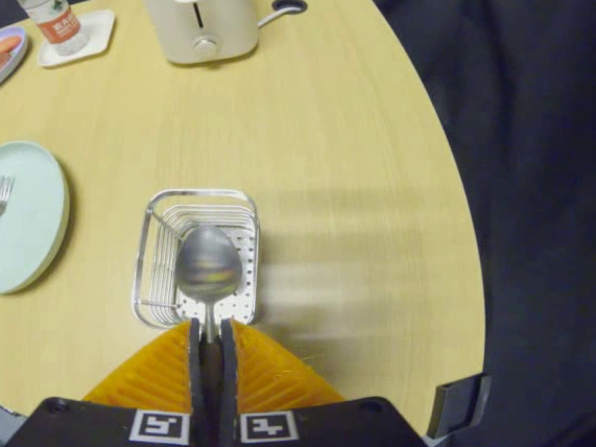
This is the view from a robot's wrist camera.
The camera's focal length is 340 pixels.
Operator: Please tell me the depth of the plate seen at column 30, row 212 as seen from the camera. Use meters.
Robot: 0.297
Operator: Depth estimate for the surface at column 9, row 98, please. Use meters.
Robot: 0.349
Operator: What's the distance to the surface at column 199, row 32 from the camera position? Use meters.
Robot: 0.309
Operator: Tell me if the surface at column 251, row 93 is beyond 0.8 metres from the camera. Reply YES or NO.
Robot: NO.
